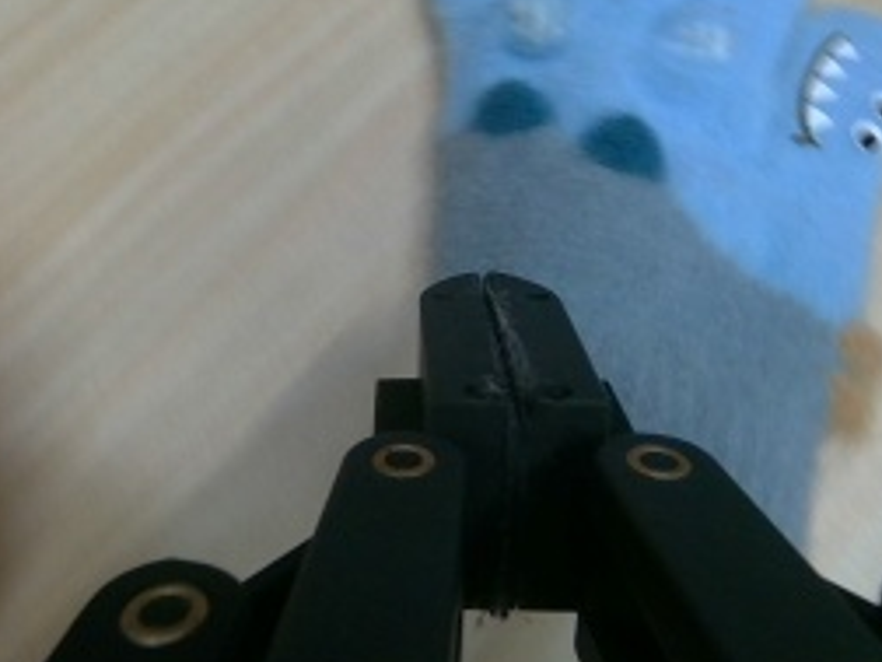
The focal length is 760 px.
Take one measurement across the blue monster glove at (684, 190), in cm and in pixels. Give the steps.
Actual span ≈ 7.4 cm
Opposite edges: (441, 136), (868, 231)
Apparent span = √((868 − 441)² + (231 − 136)²) = 437 px
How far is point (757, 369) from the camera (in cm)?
11.9
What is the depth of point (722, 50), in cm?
13.2
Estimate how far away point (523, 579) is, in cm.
7.8
